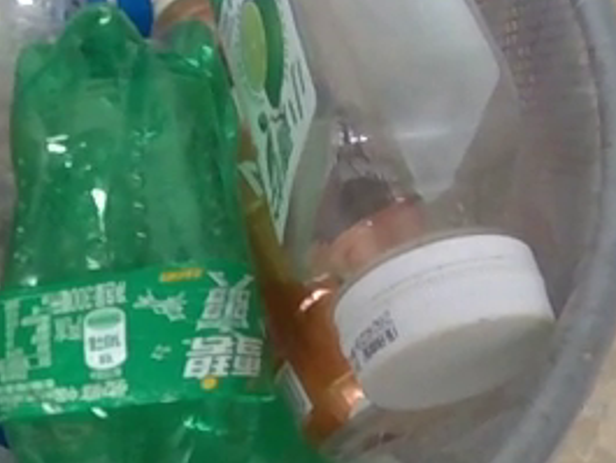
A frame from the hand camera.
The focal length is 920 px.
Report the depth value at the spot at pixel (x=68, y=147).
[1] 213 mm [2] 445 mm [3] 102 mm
[1] 213 mm
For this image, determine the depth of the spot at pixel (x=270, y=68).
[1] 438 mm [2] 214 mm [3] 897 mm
[2] 214 mm
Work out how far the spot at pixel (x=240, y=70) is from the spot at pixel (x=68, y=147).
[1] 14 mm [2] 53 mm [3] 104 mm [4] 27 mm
[2] 53 mm
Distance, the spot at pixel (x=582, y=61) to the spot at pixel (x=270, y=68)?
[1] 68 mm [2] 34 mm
[1] 68 mm
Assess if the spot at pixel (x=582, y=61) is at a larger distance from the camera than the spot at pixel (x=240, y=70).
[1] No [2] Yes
[1] No
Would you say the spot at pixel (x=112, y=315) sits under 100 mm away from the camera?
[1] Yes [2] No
[2] No
